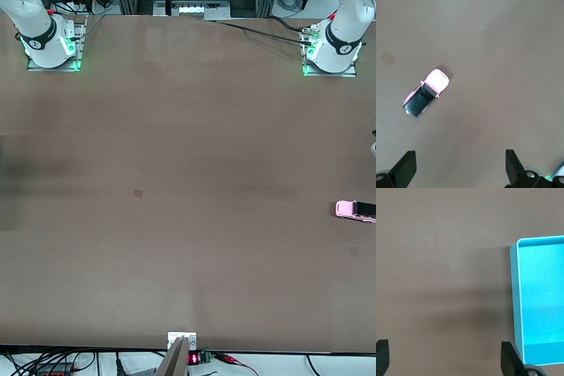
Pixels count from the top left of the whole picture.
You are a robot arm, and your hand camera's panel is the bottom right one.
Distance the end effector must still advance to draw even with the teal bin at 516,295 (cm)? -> 34.0cm
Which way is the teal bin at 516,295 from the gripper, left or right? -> right
